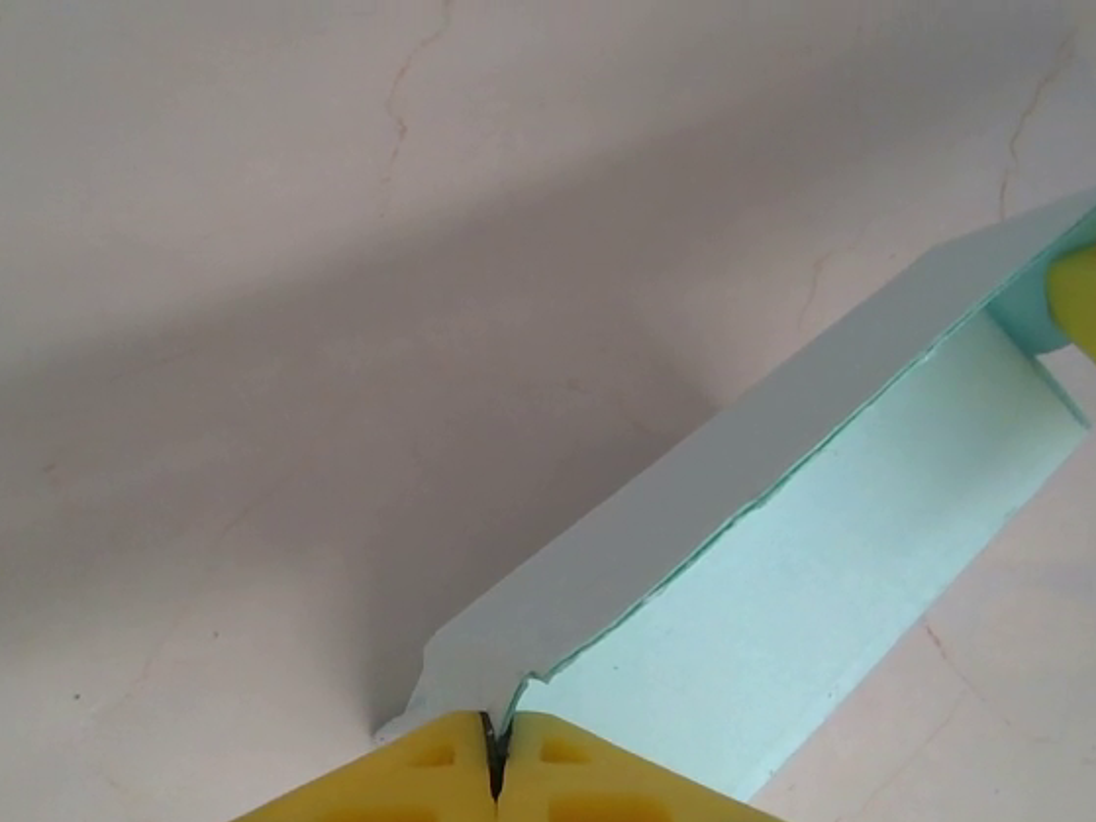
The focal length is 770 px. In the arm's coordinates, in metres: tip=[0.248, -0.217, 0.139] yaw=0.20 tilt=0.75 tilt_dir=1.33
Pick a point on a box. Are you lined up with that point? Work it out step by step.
Box: pixel (800, 591)
Where the gripper would land, going straight down: (333, 695)
Gap right in the image ≈ 0.077 m
Gap up in the image ≈ 0.023 m
Image right, in the arm's axes = (cos(yaw), sin(yaw)) = (cos(0.20), sin(0.20)) = (0.980, 0.199)
Image up, in the arm's axes = (-sin(yaw), cos(yaw)) = (-0.199, 0.980)
Move = gap right × image right + gap up × image up = 0.077 × (0.980, 0.199) + 0.023 × (-0.199, 0.980) = (0.071, 0.038) m
Target = tip + move = (0.248, -0.217) + (0.071, 0.038) = (0.319, -0.179) m
Length of the move = √(0.071² + 0.038²) = 0.081 m
Lined up (within 0.02 m)? 0.081 ≥ 0.02, so no
